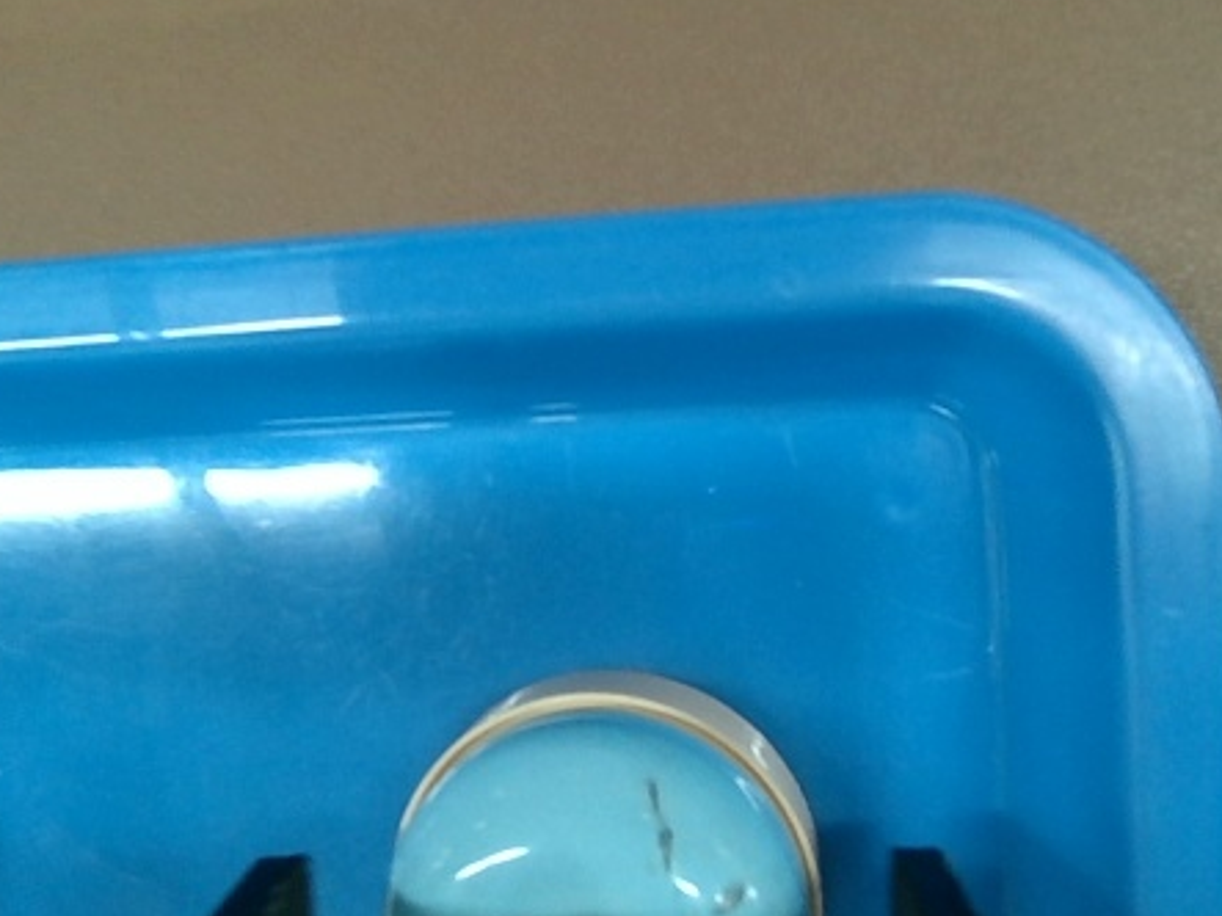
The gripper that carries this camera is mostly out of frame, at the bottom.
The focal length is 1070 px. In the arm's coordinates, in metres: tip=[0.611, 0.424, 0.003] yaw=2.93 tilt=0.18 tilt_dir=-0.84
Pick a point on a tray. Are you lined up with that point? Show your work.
Tray: at (172, 542)
Going straight down, the gripper lands at: (600, 878)
Error right in the image ≈ -0.071 m
Error up in the image ≈ 0.052 m
Image right, in the arm's axes = (cos(yaw), sin(yaw)) = (cos(2.93), sin(2.93)) = (-0.978, 0.210)
Image up, in the arm's axes = (-sin(yaw), cos(yaw)) = (-0.210, -0.978)
Move = error right × image right + error up × image up = -0.071 × (-0.978, 0.210) + 0.052 × (-0.210, -0.978) = (0.059, -0.066) m
Target = tip + move = (0.611, 0.424) + (0.059, -0.066) = (0.670, 0.358) m
Distance to move = √(0.059² + (-0.066)²) = 0.089 m
Lined up (within 0.02 m)? 0.089 ≥ 0.02, so no
